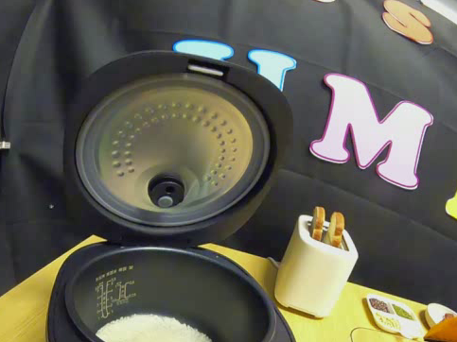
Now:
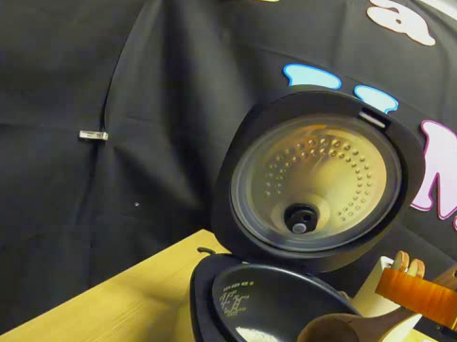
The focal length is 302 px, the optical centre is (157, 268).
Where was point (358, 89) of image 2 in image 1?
[252, 54]
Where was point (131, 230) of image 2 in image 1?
[50, 233]
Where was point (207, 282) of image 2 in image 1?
[68, 275]
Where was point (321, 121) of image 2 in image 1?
[152, 84]
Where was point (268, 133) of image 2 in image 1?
[98, 108]
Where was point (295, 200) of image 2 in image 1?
[156, 173]
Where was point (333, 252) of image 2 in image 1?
[216, 220]
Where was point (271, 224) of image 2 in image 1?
[136, 202]
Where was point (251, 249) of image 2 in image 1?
[123, 232]
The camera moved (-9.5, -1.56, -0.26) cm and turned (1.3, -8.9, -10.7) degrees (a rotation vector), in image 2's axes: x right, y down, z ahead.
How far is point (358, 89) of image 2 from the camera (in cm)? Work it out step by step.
In image 1: (252, 54)
Lens distortion: too large to triangulate
Depth ≈ 54.5 cm
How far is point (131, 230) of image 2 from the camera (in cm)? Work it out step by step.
In image 1: (50, 233)
Lens distortion: too large to triangulate
Depth ≈ 99.5 cm
